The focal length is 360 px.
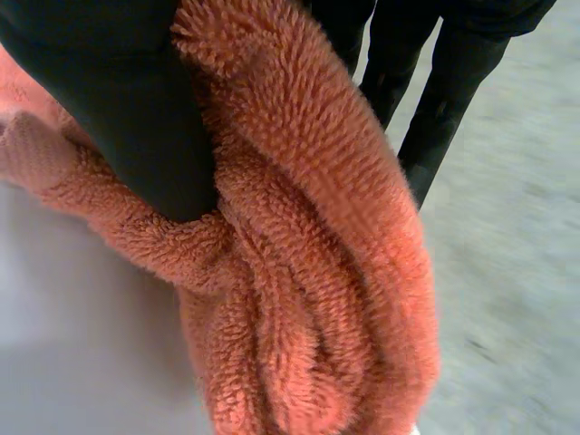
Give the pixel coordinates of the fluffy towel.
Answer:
(308, 273)

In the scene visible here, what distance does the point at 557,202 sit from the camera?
38.2 centimetres

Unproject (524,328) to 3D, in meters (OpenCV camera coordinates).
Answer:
(0.252, 0.121, 0.375)

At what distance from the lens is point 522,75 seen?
0.422 m

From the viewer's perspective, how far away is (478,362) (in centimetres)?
38.8

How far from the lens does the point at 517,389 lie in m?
0.368

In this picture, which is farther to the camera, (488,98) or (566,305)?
(488,98)

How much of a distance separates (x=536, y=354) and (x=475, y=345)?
0.057 meters

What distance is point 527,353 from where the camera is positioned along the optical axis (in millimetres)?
370

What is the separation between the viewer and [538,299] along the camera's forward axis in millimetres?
374

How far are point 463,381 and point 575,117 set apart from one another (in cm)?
31.7

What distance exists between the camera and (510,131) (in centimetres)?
41.6

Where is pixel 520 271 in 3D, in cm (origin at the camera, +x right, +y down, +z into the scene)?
(25.5, 6.2, 38.6)

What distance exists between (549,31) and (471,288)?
0.318m

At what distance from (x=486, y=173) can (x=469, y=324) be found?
176 millimetres

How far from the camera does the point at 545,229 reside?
38.3cm

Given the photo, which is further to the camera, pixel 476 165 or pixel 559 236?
pixel 476 165
